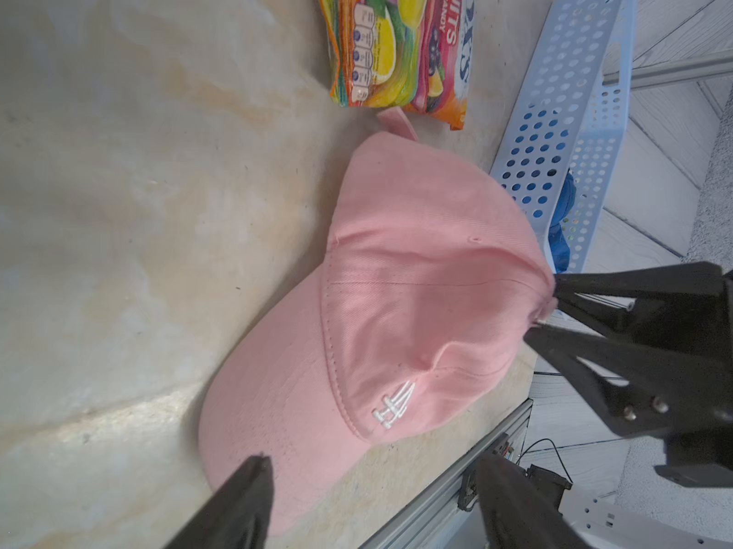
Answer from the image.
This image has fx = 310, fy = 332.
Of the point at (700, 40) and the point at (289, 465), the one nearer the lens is the point at (289, 465).
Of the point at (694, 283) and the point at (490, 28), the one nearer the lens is the point at (694, 283).
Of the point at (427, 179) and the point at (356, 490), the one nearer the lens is the point at (427, 179).
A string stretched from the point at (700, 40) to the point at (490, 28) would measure 52.0 centimetres.
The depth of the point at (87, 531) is 12.9 centimetres.
